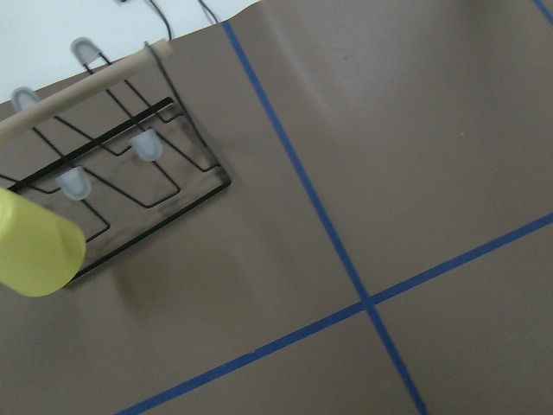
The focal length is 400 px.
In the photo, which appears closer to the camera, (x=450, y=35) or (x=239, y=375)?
(x=239, y=375)

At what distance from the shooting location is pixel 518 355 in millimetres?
418

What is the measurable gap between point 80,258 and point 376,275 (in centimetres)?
30.0

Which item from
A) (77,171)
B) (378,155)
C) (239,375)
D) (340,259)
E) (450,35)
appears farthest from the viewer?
(450,35)

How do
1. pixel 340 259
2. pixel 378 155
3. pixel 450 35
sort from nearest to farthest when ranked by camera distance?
pixel 340 259, pixel 378 155, pixel 450 35

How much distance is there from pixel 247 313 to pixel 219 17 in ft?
1.587

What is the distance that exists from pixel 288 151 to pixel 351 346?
23.0 cm

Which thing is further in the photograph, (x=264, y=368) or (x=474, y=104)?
(x=474, y=104)

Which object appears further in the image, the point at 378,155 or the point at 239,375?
the point at 378,155

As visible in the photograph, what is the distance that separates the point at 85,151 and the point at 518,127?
0.525 m

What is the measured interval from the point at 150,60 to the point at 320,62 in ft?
0.859

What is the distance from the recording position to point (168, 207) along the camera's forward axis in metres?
0.461

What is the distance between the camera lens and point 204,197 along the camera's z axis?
18.27 inches

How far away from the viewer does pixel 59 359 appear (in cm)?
42.3

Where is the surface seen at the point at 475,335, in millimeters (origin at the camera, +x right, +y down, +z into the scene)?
(211, 133, 424)

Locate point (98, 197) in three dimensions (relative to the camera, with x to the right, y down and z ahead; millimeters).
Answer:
(-207, -14, 467)

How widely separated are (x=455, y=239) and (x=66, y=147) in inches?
18.54

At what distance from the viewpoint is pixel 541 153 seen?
1.559ft

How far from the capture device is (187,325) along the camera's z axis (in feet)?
1.412

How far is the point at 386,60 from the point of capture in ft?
1.670

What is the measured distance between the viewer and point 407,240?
17.76 inches

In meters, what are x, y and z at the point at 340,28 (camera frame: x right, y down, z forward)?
(0.083, -0.235, 0.522)

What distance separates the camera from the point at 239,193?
467 mm
